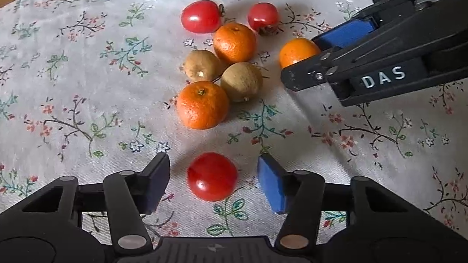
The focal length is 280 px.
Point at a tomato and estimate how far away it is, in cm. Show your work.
Location: (211, 176)
Opposite edges: (190, 163), (233, 191)
Apparent size = √((233 - 190)² + (191 - 163)²) = 51 px
Physical size ≈ 2.7 cm
Distance from the camera = focal length · physical size / apparent size = 280 · 2.7 / 51 = 14.8 cm
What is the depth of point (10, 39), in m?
0.247
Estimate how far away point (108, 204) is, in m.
0.076
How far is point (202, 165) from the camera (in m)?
0.143
